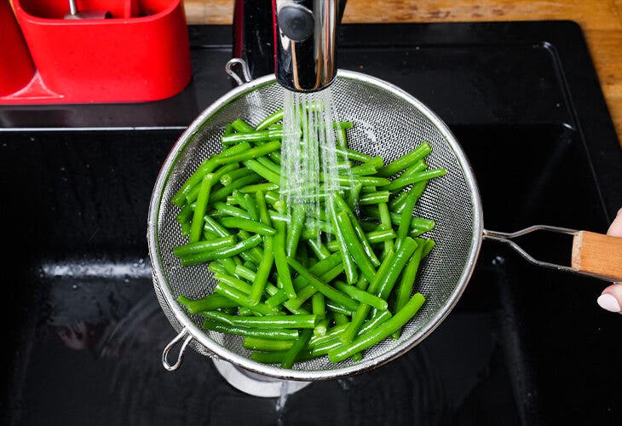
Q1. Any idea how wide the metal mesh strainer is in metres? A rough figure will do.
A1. 0.21 m

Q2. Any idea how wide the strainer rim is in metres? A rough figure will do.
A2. 0.20 m

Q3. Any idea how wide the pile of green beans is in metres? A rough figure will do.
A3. 0.15 m

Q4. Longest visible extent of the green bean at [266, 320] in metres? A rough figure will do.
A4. 0.07 m

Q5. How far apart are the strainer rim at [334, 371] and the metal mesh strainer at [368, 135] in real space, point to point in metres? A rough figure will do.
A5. 0.17 m

